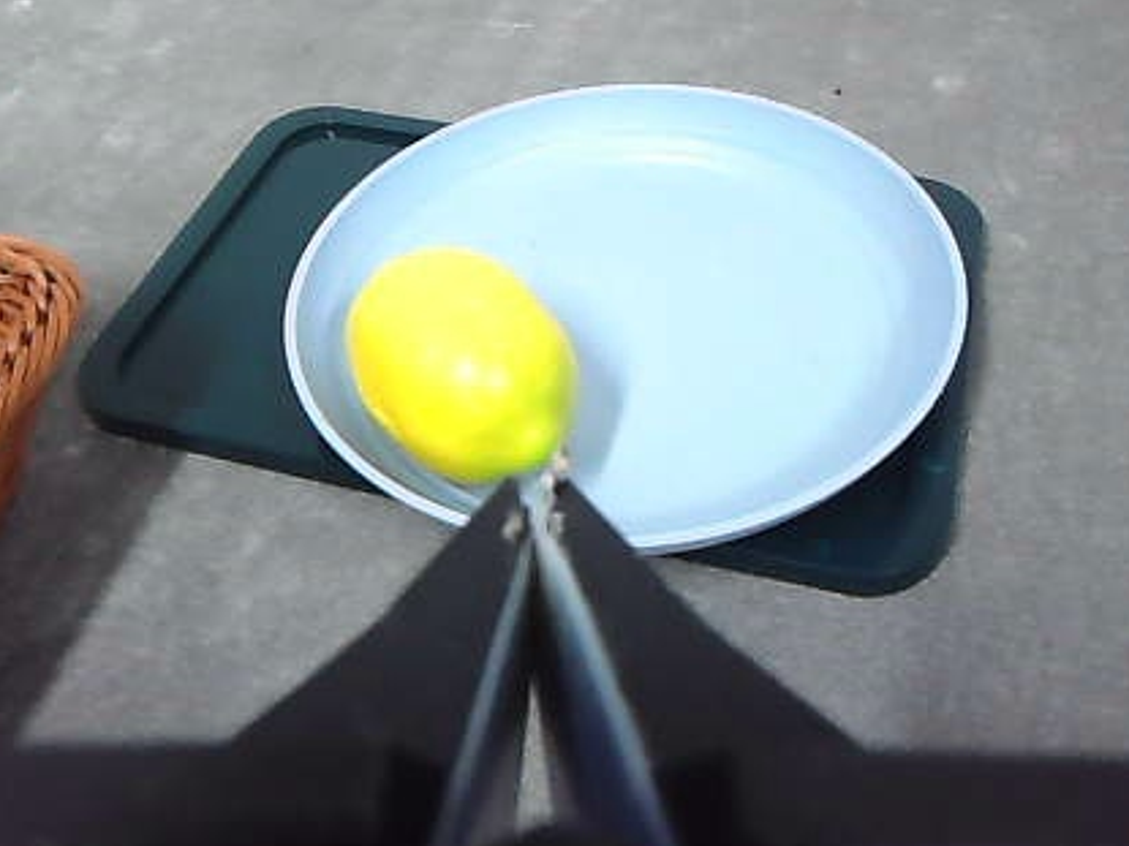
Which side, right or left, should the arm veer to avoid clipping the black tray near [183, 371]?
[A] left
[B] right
B
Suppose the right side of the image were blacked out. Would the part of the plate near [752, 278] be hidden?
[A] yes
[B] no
A
